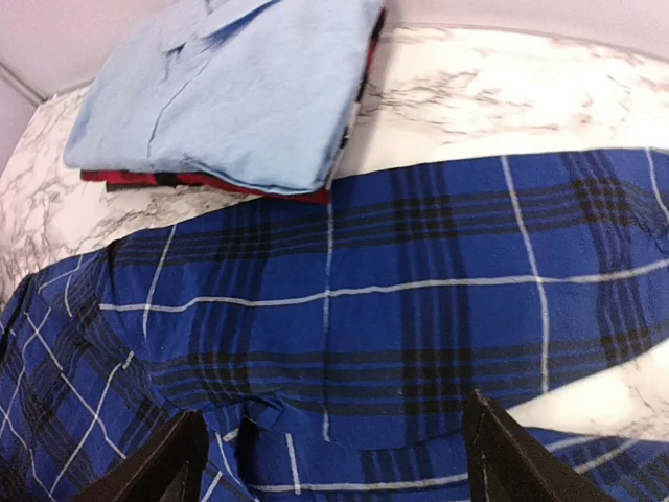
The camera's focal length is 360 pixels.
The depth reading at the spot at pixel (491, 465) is 8 cm.
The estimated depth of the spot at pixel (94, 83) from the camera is 29 cm.
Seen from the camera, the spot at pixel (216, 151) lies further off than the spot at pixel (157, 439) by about 13 cm.
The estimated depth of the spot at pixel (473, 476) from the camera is 9 cm.
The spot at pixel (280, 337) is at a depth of 19 cm.
